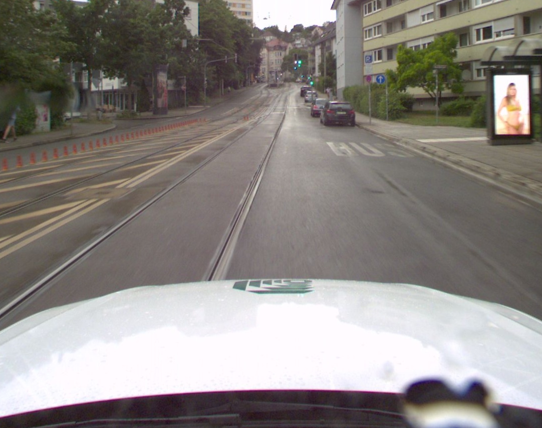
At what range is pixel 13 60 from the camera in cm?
2184

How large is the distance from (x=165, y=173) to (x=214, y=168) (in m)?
1.06

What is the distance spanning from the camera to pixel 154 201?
7482mm

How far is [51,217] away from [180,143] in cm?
1052

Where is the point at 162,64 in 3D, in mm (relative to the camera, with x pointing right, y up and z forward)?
(-10530, 14098, 44826)

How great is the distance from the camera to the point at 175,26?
5595cm

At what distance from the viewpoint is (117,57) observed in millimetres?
35157

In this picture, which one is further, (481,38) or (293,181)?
(481,38)

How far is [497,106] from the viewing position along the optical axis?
530 inches

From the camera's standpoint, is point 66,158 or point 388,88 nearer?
point 66,158

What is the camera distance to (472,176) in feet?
31.5

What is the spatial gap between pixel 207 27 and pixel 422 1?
39379mm

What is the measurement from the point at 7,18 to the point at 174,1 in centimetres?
3393

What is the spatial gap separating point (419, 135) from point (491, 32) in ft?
81.9

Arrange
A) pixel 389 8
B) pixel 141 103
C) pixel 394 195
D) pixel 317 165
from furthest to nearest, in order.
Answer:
1. pixel 141 103
2. pixel 389 8
3. pixel 317 165
4. pixel 394 195

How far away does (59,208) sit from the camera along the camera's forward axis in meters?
7.01

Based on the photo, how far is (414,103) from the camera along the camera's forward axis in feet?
151

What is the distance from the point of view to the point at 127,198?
7.75 meters

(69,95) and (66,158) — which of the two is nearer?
(66,158)

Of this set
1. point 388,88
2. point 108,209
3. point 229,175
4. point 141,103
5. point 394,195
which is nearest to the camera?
point 108,209

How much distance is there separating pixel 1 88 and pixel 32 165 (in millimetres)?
17321

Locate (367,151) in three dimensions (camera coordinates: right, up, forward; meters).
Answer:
(2.68, 1.73, 13.56)

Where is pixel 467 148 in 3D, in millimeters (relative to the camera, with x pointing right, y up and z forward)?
(5179, 1714, 12737)
